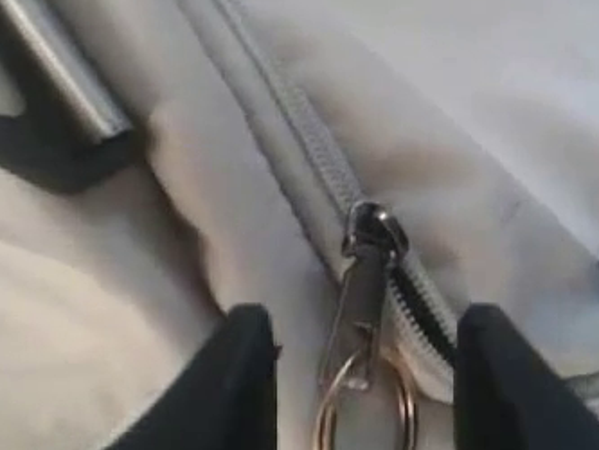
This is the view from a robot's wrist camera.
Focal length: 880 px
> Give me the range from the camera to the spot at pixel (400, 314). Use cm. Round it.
roughly 16 centimetres
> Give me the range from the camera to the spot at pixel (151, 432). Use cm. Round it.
roughly 9 centimetres
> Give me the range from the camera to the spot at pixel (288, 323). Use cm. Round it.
roughly 16 centimetres
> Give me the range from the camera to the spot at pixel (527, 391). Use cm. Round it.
roughly 9 centimetres
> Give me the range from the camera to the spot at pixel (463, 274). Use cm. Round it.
roughly 18 centimetres
